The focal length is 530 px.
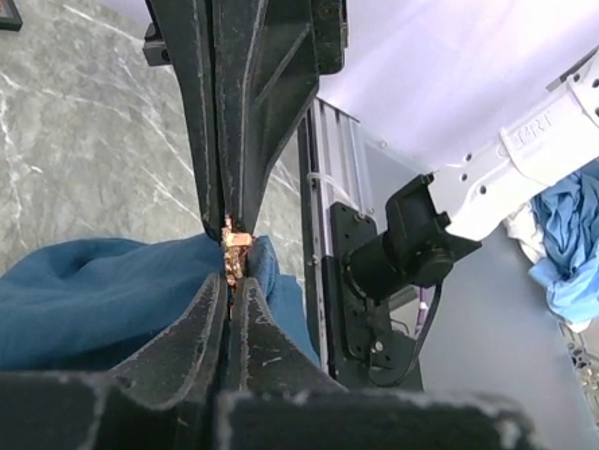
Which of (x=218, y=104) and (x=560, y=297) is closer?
(x=218, y=104)

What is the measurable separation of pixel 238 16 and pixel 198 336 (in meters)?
0.09

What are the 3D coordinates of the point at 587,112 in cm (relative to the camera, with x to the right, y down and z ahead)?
(21.6, -8.5, 41.3)

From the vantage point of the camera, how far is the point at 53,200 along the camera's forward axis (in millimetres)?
406

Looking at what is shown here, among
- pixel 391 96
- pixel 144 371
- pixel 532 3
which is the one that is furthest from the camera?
pixel 391 96

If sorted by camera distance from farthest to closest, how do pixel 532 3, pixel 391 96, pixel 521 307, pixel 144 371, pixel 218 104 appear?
pixel 521 307 → pixel 391 96 → pixel 532 3 → pixel 218 104 → pixel 144 371

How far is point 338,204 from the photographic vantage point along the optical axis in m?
0.64

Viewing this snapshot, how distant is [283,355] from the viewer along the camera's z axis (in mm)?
89

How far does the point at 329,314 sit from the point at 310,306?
0.076ft

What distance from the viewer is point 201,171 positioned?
0.485ft

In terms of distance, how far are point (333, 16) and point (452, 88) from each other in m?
0.62

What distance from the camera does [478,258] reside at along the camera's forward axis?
32.42 inches

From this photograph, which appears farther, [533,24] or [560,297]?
[560,297]

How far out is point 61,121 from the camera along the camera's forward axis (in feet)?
1.48

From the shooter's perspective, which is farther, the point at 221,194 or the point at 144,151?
the point at 144,151

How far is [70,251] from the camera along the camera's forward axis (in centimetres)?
36.6

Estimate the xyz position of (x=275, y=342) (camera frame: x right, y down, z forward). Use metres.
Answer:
(-0.005, 0.021, 0.095)

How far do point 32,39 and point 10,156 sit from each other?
145mm

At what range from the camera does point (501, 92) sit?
77.4 cm

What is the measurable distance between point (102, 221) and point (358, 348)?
0.912 feet

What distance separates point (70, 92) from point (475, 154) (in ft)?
1.23

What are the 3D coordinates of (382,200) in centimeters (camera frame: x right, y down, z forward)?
(11.2, -3.4, 73.0)

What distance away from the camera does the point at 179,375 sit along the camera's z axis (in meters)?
0.08
